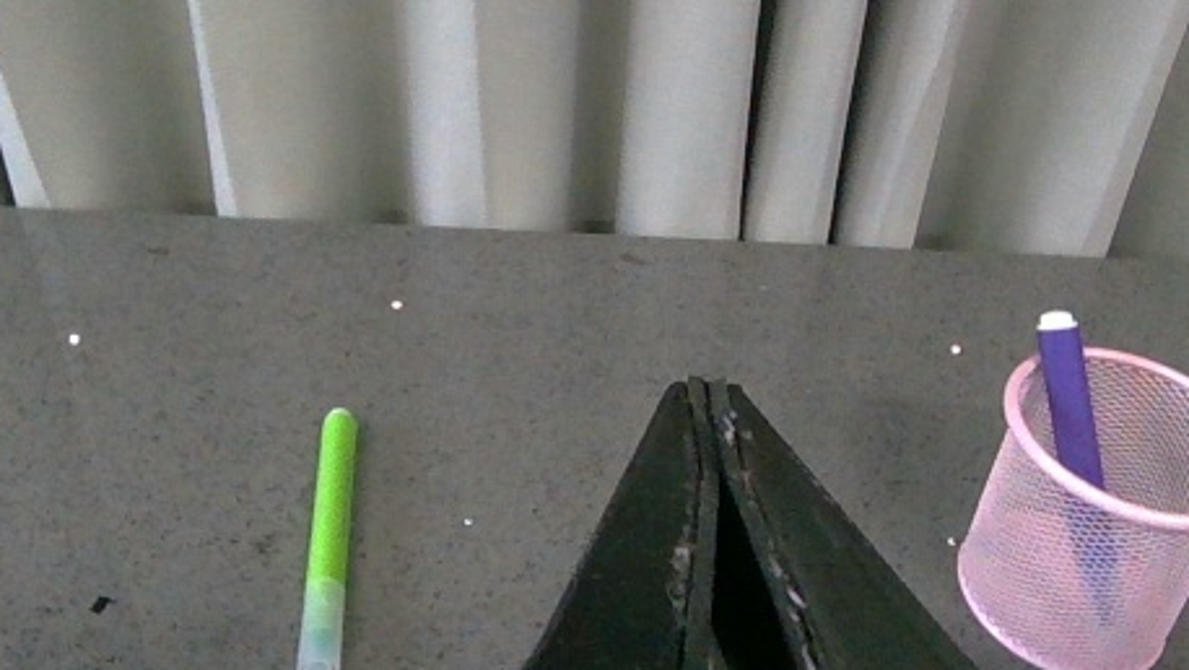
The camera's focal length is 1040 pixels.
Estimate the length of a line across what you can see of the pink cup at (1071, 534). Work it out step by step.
True span: about 12.5 cm
Edge pixels: (1001, 641), (1178, 375)
Span in pixels = sqrt((1178 - 1001)^2 + (641 - 375)^2) = 320 px
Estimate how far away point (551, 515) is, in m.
0.451
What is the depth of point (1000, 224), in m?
0.688
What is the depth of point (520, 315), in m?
0.578
